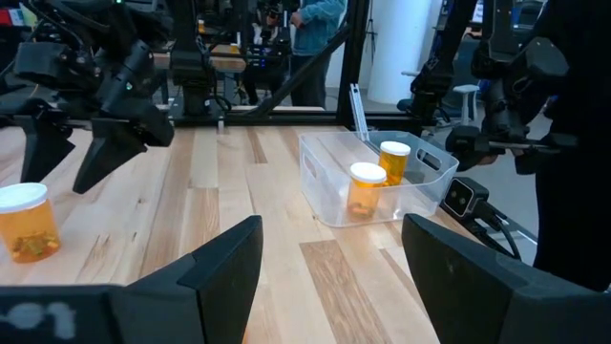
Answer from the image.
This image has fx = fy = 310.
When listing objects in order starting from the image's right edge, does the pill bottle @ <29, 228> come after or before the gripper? after
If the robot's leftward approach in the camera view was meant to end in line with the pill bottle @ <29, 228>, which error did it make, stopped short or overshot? stopped short
